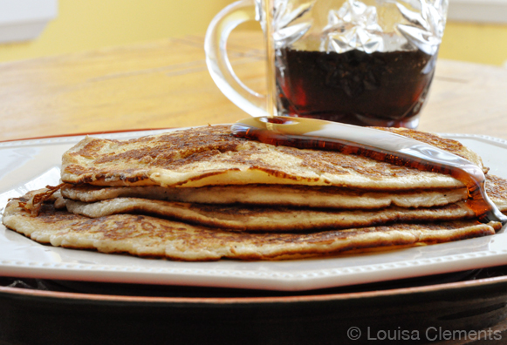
- How far is the dark syrup in pitcher seen at (353, 86) to the top pancake seen at (240, 164)? In inches, please.
= 4.8
- Find the depth of the golden brown pancake seen at (219, 240). In inches, please.
= 9.2
- Need to know how long the top pancake seen at (240, 164) is before moving on. In inches, please.
= 5.4
